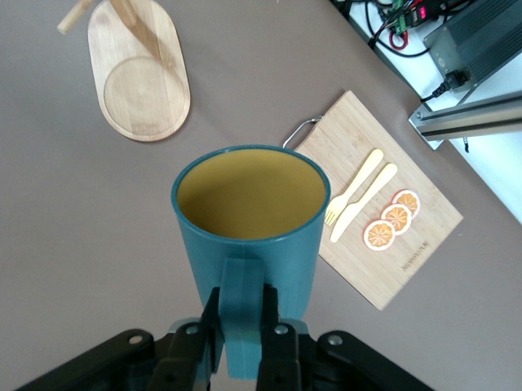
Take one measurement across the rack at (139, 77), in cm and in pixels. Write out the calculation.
Actual size ≈ 13.6 cm
Edge pixels: (94, 76), (184, 61)
Size in the image = sqrt((184 - 94)^2 + (76 - 61)^2) = 91 px
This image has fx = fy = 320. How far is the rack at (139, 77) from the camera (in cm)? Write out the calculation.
Distance from the camera = focal length * actual size / size in the image = 320 * 13.6 / 91 = 47.8 cm
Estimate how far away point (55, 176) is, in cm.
48.4
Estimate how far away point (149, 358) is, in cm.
10.8
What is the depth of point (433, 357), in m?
0.635
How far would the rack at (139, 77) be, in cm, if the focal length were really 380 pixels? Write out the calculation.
Distance from the camera = focal length * actual size / size in the image = 380 * 13.6 / 91 = 56.8 cm
